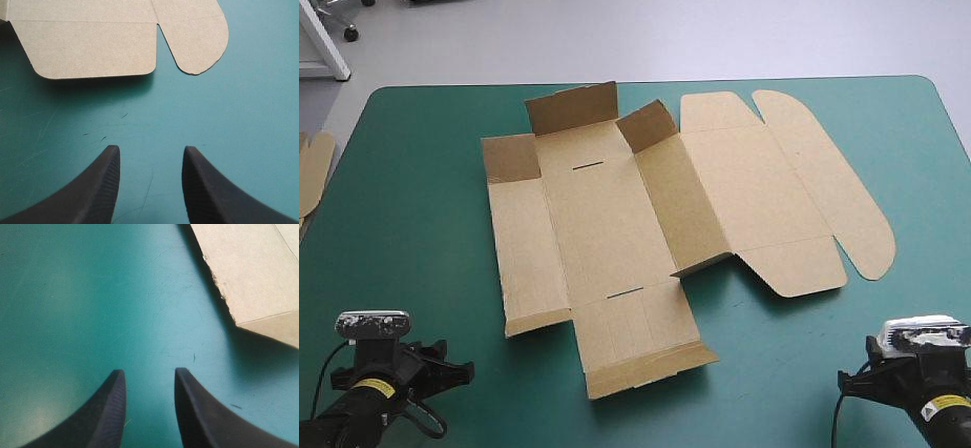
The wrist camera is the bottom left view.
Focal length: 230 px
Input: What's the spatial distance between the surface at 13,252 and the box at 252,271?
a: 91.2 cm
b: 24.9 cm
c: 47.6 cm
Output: b
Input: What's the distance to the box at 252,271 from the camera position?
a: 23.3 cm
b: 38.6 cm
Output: a
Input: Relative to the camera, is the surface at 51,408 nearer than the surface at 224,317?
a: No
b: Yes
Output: b
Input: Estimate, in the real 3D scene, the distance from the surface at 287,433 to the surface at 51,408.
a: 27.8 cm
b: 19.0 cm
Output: b
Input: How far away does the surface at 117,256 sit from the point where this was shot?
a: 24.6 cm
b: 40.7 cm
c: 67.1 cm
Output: a
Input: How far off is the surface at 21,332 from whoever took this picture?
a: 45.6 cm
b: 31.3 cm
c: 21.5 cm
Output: c
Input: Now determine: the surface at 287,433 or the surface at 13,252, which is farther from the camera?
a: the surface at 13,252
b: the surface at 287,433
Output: a
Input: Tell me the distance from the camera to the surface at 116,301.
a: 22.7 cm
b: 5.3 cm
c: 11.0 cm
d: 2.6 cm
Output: a
